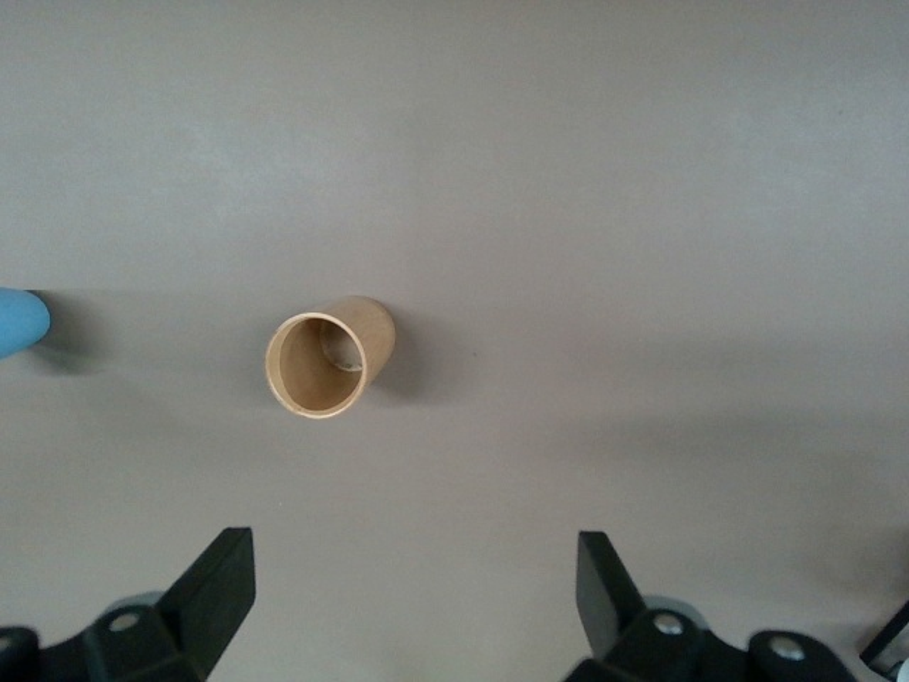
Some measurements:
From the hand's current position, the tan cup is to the left.
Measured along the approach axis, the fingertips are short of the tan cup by 0.35 metres.
